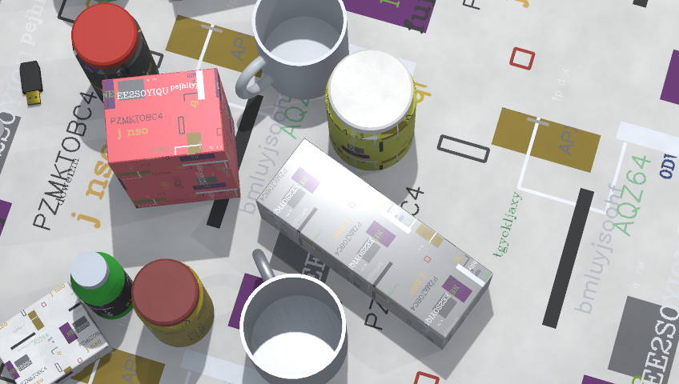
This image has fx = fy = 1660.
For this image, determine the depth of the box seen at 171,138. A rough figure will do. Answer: around 4 ft
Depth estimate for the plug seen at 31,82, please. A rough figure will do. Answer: around 5 ft
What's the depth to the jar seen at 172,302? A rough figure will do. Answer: around 5 ft
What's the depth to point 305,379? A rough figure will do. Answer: around 5 ft
